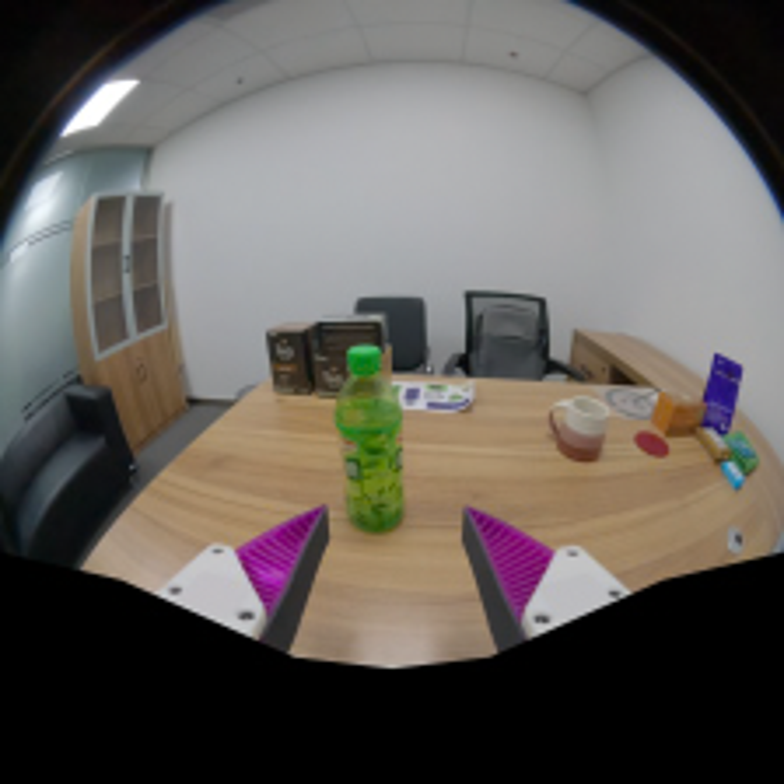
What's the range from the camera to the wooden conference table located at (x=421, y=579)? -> The wooden conference table sits about 25.8 centimeters away.
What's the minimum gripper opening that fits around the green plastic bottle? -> 5.4 centimeters, roughly.
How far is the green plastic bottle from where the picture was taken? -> Roughly 26.9 centimeters from the viewpoint.
